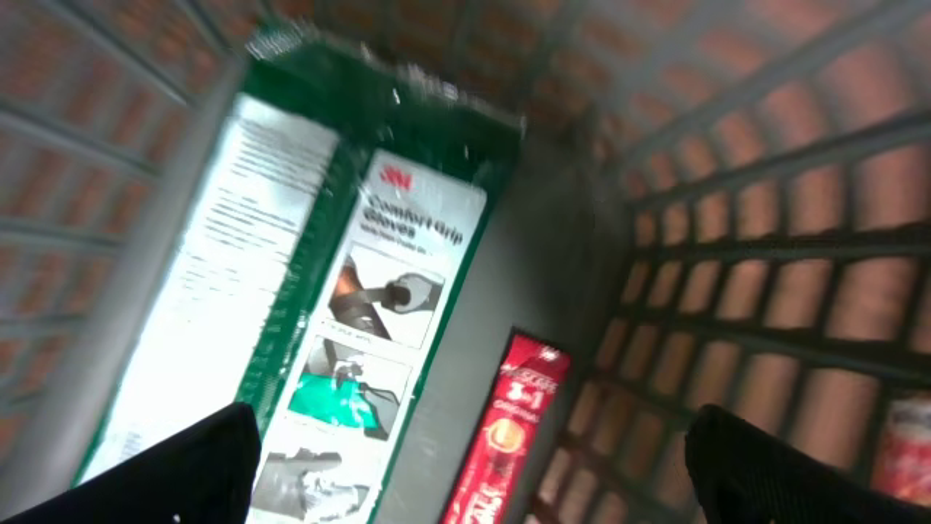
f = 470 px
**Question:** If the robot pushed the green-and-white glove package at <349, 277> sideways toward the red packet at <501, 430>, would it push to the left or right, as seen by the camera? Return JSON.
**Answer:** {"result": "right"}

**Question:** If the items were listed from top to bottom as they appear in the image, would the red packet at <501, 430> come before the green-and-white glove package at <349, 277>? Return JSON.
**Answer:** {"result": "no"}

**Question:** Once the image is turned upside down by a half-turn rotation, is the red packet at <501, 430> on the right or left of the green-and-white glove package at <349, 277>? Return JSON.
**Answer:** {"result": "left"}

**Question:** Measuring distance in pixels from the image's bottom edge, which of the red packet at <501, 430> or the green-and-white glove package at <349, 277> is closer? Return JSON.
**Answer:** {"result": "the red packet"}

